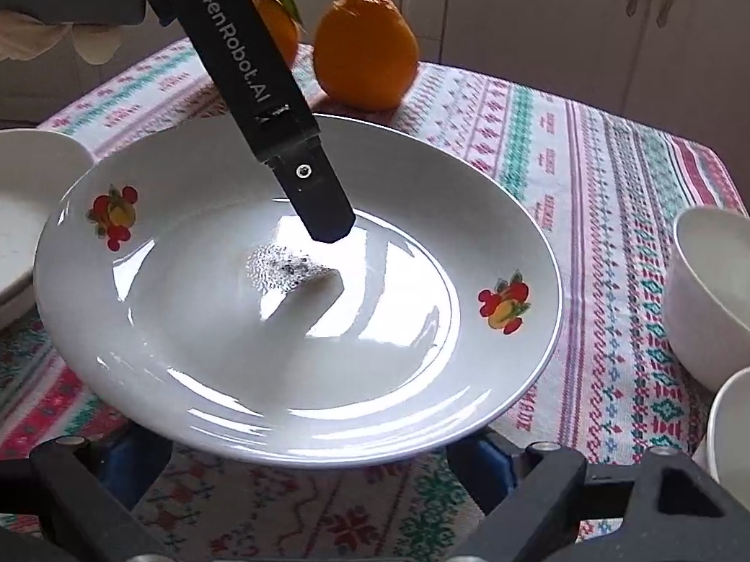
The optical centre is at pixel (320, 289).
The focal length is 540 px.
Estimate where the small dark speckled stain is relative to the camera in 3D, returning x, y, z in inches with axes x right, y down, z forward.
Answer:
(-0.3, -0.3, 7.3)
